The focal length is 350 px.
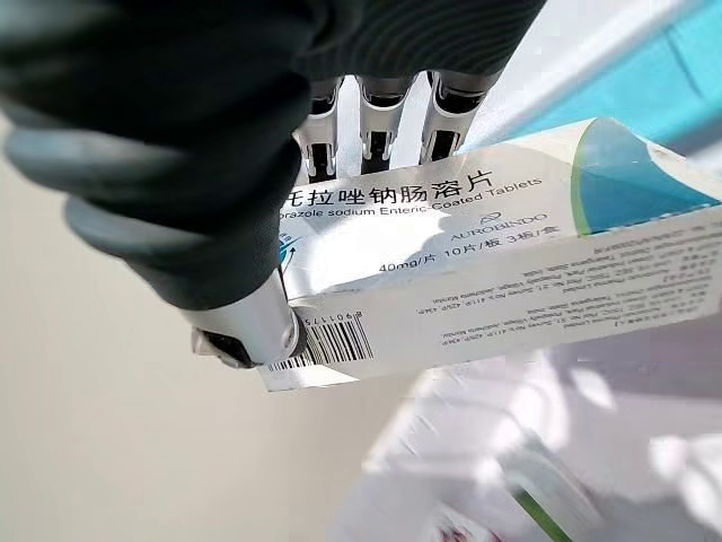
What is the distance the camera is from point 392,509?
348mm

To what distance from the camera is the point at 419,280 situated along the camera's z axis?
0.08m

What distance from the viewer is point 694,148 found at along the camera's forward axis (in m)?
0.17

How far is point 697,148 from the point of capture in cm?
16.9

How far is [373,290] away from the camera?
0.08 meters

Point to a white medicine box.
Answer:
(496, 248)
